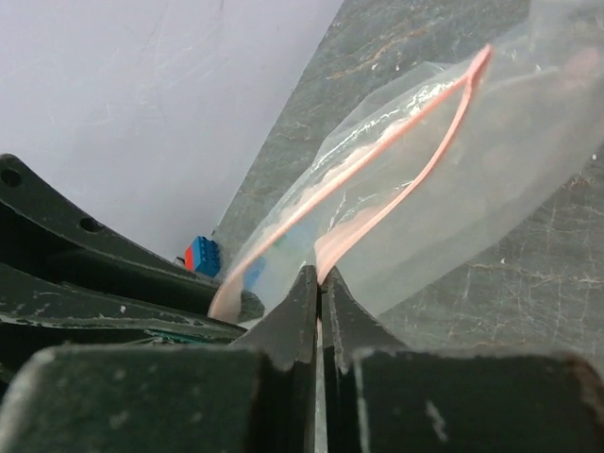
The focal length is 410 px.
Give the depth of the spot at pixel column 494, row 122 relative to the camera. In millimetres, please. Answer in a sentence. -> From where the picture was taken, the spot at pixel column 494, row 122 is about 324 mm away.
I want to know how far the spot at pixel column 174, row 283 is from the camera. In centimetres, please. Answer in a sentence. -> The range from the camera to the spot at pixel column 174, row 283 is 17.4 cm.
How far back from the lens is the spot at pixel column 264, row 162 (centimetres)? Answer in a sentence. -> From the viewpoint of this photo, the spot at pixel column 264, row 162 is 63.1 cm away.
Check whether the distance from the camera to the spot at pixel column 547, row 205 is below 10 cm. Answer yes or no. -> no
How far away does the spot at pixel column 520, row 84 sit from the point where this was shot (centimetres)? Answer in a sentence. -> The range from the camera to the spot at pixel column 520, row 84 is 31.7 cm.
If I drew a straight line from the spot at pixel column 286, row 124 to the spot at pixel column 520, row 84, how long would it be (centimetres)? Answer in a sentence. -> The distance separating the spot at pixel column 286, row 124 and the spot at pixel column 520, row 84 is roughly 37.1 cm.
